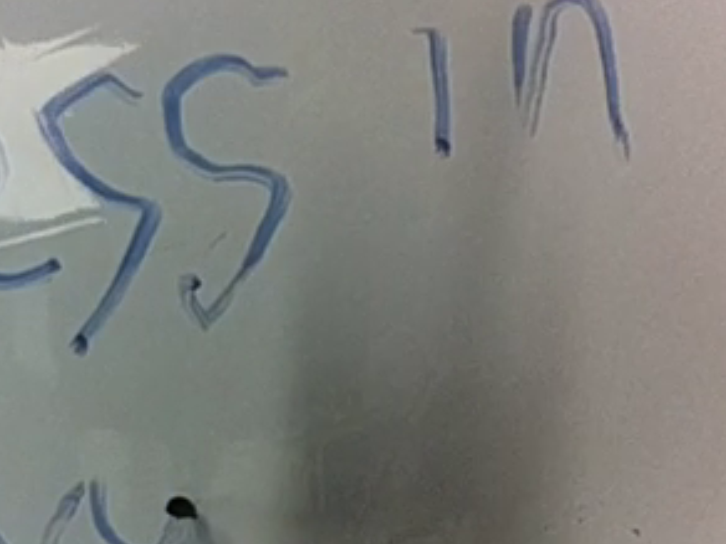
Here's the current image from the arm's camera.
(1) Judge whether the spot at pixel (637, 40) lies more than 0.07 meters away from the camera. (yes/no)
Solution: Yes
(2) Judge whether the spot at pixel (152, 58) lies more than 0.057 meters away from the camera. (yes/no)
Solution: Yes
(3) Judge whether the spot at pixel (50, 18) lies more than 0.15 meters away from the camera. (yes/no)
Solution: No
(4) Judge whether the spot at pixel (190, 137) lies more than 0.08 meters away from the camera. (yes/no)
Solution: Yes
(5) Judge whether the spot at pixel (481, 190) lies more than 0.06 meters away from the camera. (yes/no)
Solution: Yes
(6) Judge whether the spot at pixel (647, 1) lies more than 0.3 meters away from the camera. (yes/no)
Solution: No
